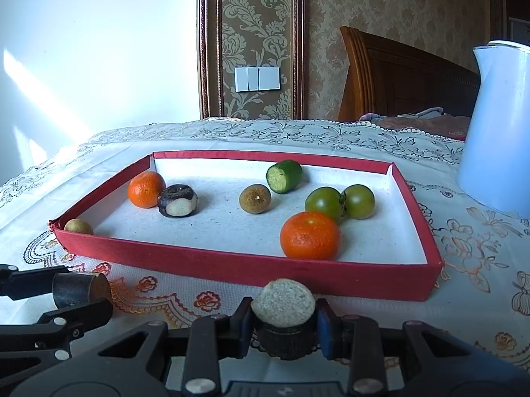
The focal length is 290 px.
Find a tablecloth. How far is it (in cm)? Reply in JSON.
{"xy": [503, 260], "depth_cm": 21.4}
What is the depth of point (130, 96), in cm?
77.9
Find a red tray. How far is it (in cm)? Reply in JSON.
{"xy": [231, 266], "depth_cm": 18.1}
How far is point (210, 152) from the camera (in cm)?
34.3
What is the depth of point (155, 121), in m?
0.86
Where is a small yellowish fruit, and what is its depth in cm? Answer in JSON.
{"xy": [77, 226], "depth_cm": 21.0}
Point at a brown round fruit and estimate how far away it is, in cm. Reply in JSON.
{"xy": [254, 198], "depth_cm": 26.0}
